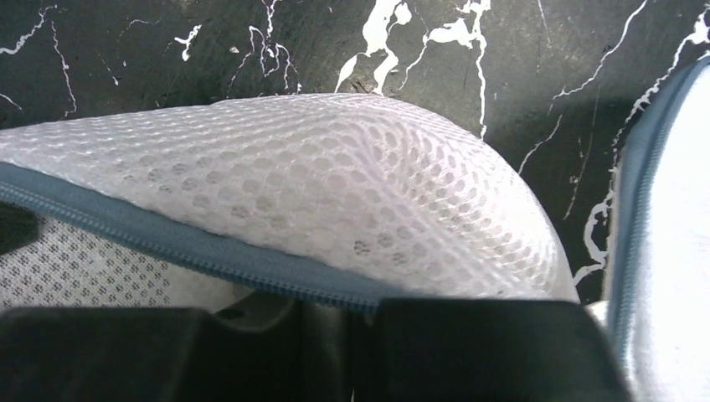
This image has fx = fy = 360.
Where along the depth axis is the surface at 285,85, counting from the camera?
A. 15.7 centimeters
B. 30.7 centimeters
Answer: A
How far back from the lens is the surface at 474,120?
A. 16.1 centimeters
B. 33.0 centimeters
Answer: A
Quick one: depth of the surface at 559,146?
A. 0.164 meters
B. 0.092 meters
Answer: A
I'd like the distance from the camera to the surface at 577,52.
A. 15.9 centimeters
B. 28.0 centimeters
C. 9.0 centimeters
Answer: A
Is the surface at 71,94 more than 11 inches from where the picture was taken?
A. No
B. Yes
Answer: A
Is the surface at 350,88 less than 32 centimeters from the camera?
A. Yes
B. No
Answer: A
